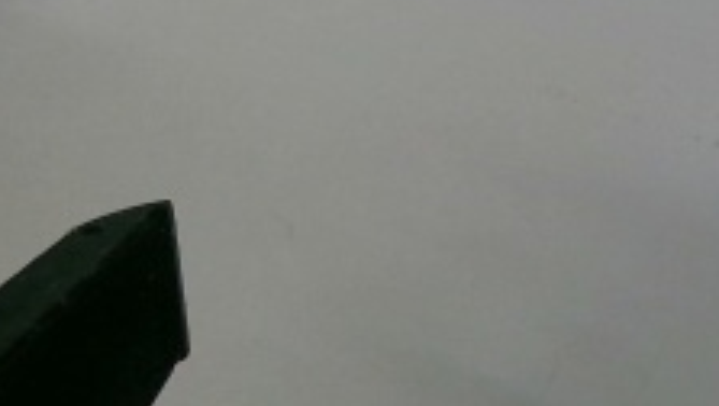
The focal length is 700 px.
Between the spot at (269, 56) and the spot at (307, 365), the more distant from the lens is the spot at (269, 56).
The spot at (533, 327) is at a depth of 15.4 cm.
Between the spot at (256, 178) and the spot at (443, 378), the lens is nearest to the spot at (443, 378).
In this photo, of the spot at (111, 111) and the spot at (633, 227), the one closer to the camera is the spot at (633, 227).
